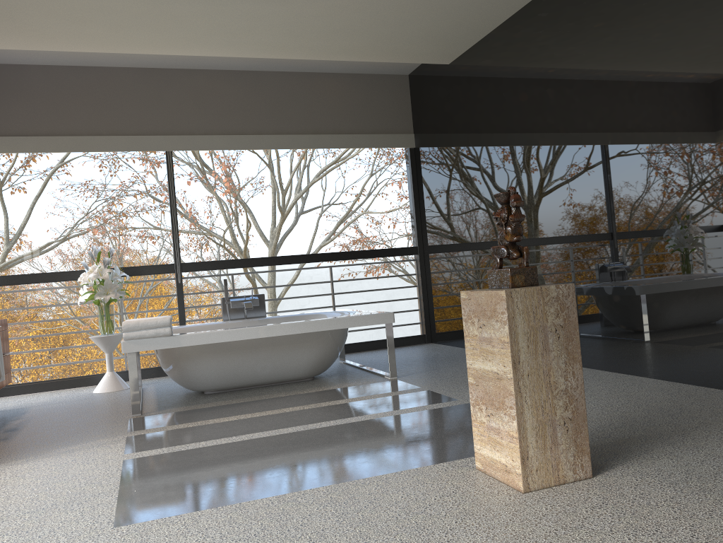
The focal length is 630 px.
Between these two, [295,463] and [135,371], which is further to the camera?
[135,371]

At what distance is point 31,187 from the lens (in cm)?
770

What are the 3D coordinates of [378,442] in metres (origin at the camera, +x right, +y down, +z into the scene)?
(0.08, 0.84, 2.96)

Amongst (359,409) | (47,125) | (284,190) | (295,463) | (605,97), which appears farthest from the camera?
(284,190)

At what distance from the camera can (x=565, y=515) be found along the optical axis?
1931mm

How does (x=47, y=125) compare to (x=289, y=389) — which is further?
(x=47, y=125)

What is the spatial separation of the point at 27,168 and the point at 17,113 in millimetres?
2323

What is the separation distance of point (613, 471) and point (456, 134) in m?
4.28

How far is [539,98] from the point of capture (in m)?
4.78

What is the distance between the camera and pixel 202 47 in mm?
5157

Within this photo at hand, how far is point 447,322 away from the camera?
6.53 metres

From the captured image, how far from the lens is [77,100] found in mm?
5877

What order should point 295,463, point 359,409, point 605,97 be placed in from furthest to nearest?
point 605,97 → point 359,409 → point 295,463

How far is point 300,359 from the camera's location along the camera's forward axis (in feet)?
15.8

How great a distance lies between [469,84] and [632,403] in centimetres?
344

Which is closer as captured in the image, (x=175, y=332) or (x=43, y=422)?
(x=43, y=422)

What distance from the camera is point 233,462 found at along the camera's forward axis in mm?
2834

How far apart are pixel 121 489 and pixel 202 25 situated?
3485 millimetres

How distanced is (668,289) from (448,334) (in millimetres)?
3004

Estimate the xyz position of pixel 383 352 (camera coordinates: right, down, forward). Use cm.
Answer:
(23, 90, 647)

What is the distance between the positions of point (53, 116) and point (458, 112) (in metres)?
3.79

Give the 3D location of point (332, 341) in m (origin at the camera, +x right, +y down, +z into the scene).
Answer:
(-0.22, 0.59, 4.90)

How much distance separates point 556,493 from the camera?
212cm
